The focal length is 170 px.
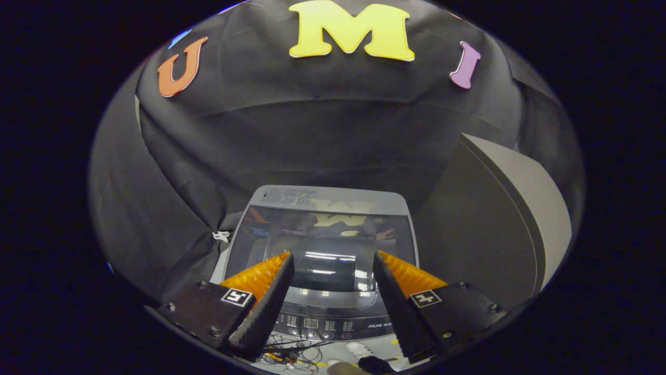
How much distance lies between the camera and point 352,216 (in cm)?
32.3

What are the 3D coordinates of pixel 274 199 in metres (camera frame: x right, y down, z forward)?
(-0.134, 0.026, 0.337)

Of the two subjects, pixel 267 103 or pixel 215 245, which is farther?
pixel 215 245

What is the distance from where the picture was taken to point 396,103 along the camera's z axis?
45.5 cm

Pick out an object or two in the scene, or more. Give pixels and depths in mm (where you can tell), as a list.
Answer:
- white shoe [359,349]
- grey top-loading washing machine [292,197]: 341 mm
- large grey box [494,224]
- control panel [323,325]
- white cord [221,235]

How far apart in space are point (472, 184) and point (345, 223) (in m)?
0.250

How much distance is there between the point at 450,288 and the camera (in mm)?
64

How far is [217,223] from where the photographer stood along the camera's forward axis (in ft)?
2.851

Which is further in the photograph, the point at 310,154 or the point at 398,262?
the point at 310,154

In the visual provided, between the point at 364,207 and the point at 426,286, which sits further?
the point at 364,207

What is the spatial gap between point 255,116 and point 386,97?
433mm

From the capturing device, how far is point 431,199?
0.338m

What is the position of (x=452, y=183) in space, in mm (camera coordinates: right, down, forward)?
(219, -13, 263)

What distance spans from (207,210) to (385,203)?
3.284 ft

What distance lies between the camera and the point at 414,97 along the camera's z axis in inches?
16.98

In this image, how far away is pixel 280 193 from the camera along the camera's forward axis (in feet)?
1.139

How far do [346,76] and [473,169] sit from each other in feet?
1.408

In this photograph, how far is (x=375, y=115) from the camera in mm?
491
